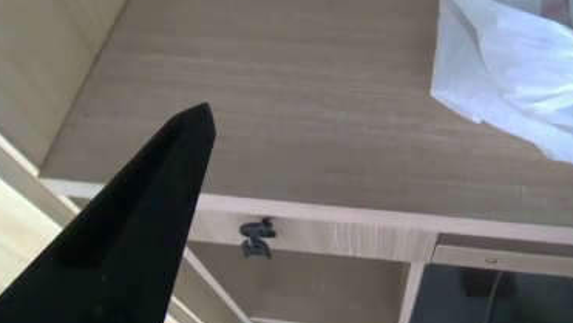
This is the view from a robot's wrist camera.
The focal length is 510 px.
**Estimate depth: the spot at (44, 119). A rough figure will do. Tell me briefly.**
Somewhere near 0.42 m.

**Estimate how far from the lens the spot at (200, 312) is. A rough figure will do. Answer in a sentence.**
I'd estimate 0.80 m.

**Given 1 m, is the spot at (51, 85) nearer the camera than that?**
Yes

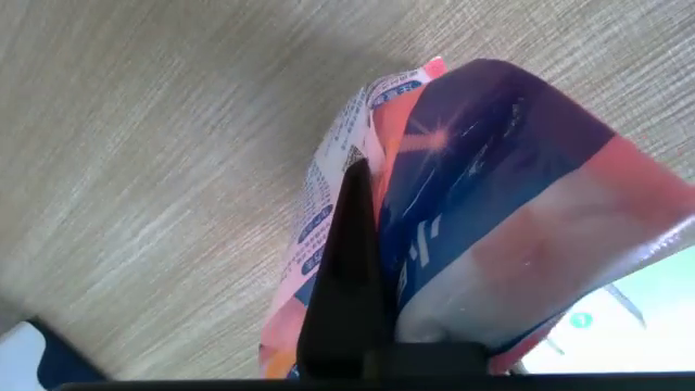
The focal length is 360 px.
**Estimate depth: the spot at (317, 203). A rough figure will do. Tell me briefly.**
Somewhere near 0.13 m.

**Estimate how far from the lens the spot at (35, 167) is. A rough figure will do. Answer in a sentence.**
I'd estimate 0.24 m.

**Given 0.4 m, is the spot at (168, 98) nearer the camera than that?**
Yes

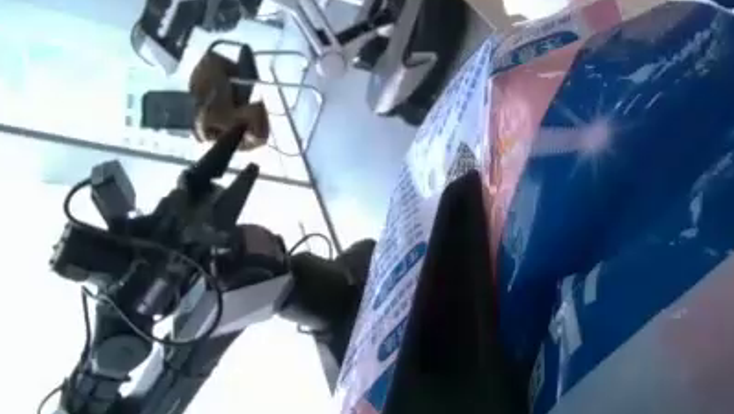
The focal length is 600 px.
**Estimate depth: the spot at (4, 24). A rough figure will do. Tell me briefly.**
Somewhere near 3.44 m.

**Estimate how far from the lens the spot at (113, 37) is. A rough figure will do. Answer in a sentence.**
I'd estimate 3.66 m.

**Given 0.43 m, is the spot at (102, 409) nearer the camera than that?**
No

